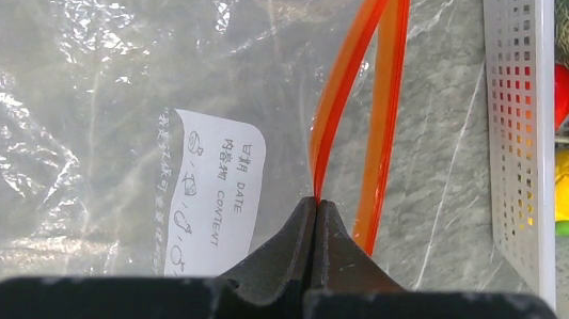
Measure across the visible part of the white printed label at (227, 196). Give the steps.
Real span: about 6.1 cm
Edges: (174, 192), (258, 199)
Apparent span = sqrt((258 - 174)^2 + (199 - 192)^2) = 84 px
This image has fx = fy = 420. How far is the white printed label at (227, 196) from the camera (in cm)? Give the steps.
Depth = focal length * real span / apparent span = 420 * 6.1 / 84 = 30.5 cm
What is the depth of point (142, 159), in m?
0.290
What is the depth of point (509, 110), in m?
0.331
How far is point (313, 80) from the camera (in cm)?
32.1
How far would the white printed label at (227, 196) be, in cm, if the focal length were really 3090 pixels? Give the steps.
Depth = focal length * real span / apparent span = 3090 * 6.1 / 84 = 224.4 cm
